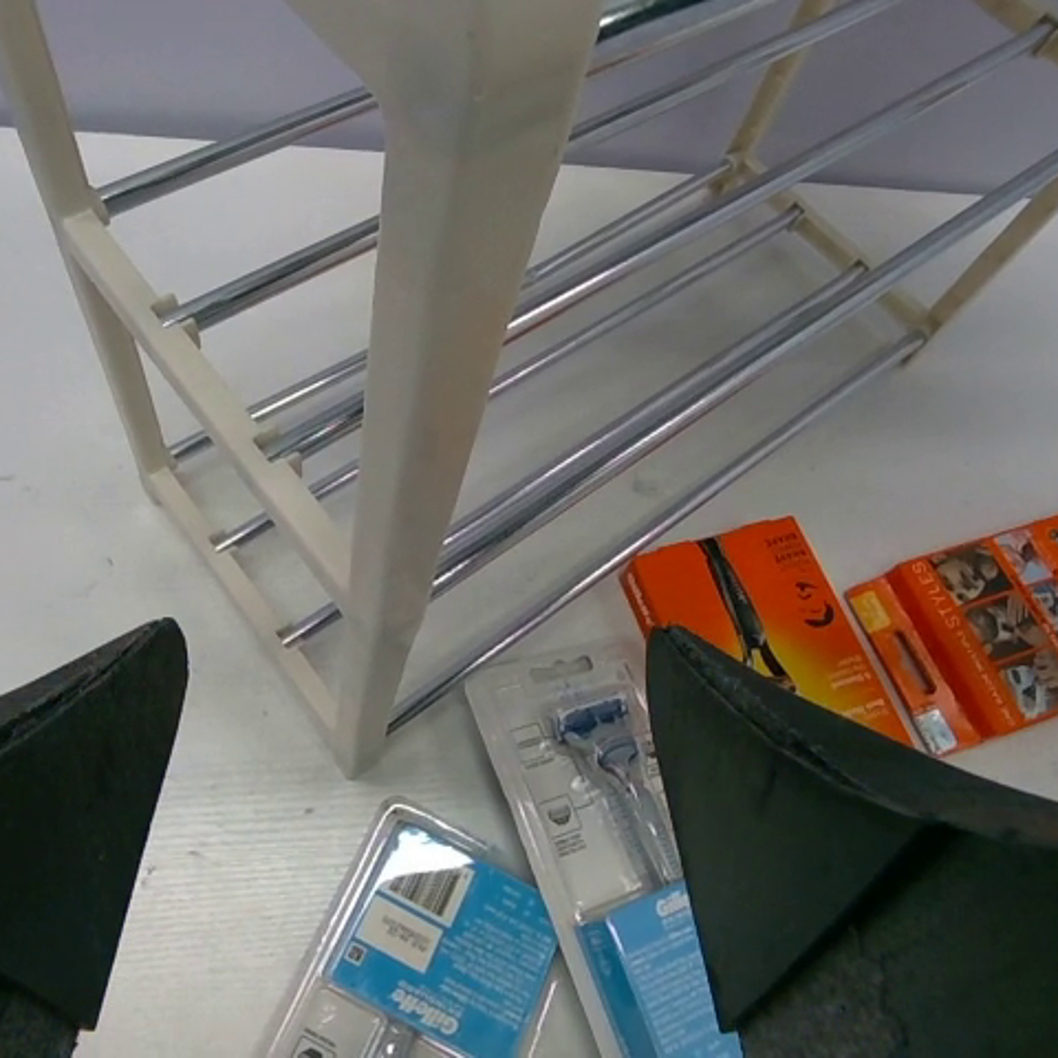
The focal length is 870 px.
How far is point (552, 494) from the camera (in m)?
0.26
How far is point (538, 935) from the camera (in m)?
0.36
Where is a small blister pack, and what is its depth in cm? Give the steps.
Position in the image: (435, 946)
Edge pixels: (325, 923), (538, 1024)
Apparent span = √((538 - 325)² + (1024 - 923)²) = 236 px
True span ≈ 9.6 cm
Distance from the camera = focal length · true span / apparent span = 870 · 9.6 / 236 = 35.4 cm
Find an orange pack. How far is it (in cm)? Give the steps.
Position in the image: (1028, 622)
Edge pixels: (994, 536), (1050, 717)
Apparent span = √((1050 - 994)² + (717 - 536)²) = 189 px
True span ≈ 10.0 cm
Distance from the camera = focal length · true span / apparent span = 870 · 10.0 / 189 = 46.0 cm
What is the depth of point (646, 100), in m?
0.34
